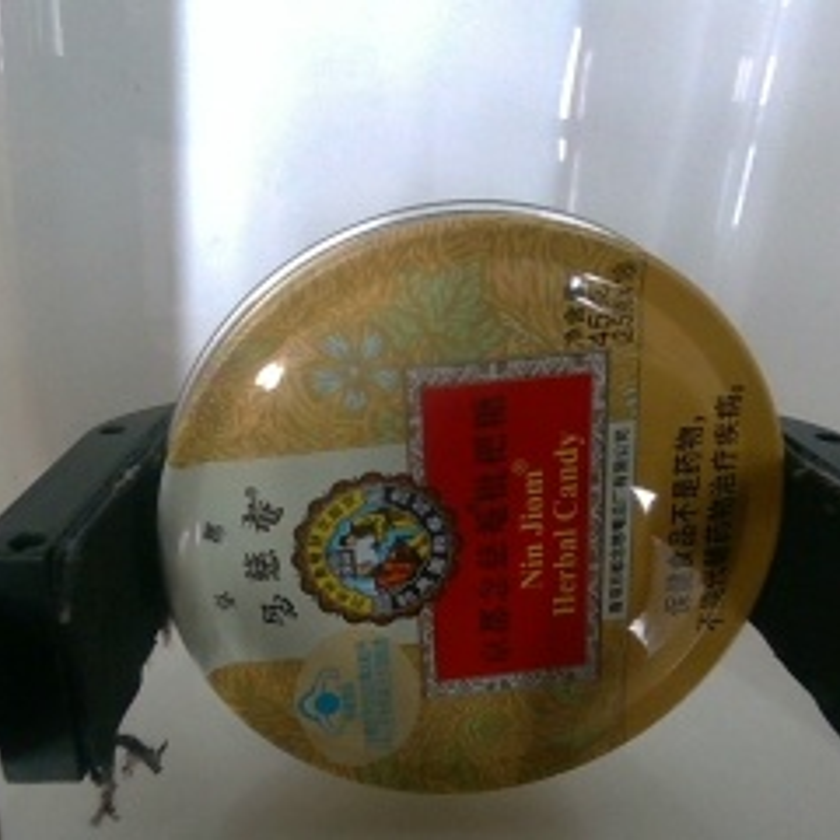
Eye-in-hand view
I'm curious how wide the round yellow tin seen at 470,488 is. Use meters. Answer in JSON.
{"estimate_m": 0.068}
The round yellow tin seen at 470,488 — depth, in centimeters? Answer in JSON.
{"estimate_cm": 7.9}
